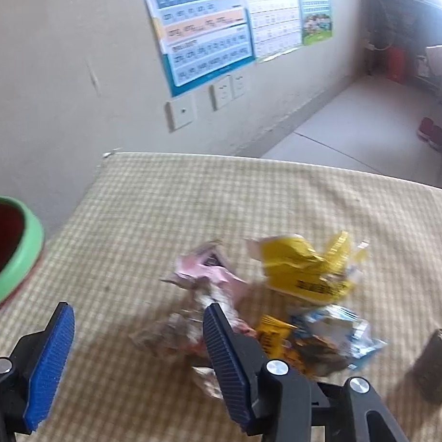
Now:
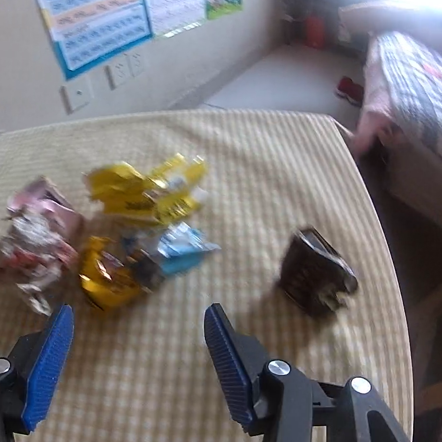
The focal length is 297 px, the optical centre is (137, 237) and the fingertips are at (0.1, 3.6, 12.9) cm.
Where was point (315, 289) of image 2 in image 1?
[439, 382]
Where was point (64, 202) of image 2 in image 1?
[229, 268]
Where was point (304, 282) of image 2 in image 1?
[433, 375]
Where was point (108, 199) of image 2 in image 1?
[280, 273]
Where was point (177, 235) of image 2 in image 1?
[360, 334]
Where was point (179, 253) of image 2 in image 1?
[364, 354]
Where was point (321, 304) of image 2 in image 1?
[440, 394]
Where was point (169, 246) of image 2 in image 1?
[356, 346]
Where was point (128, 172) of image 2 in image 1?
[305, 249]
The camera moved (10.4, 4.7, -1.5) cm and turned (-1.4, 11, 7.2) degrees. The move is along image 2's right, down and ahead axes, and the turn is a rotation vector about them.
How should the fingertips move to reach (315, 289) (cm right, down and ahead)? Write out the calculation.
Same point in image 1: (439, 382)
Lens distortion: too large to triangulate
Depth ~ 17.7 cm
Right of the camera ~ 12.4 cm
Down from the camera ~ 3.6 cm
From the fingertips = (right, down, depth) - fingertips = (12.4, 3.6, 17.7) - (0.1, 3.6, 12.9) = (12.3, 0.0, 4.8) cm
Would the fingertips close on that exact spot? no
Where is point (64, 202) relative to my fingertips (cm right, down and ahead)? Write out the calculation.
Same point in image 1: (229, 268)
Lens distortion: small
Without the rotation = (229, 268) rotated by (1.4, -11, -7.2) degrees = (172, 252)
Shift in x = 172 - 64 = 108 px
Pixels from centre = 172 - 137 = 35 px
Depth = (focal length * move right - pixels from centre * move ahead) / shift = (297 * 10.4 - 35 * (-1.5)) / 108 = (3088.8 - (-52.5)) / 108 = 3141.3 / 108 = 29.1 cm
Right of the camera ~ -7.4 cm
Down from the camera ~ -3.5 cm
From the fingertips = (right, down, depth) - fingertips = (-7.4, -3.5, 29.1) - (0.1, 3.6, 12.9) = (-7.5, -7.1, 16.2) cm
Would the fingertips close on that exact spot? no
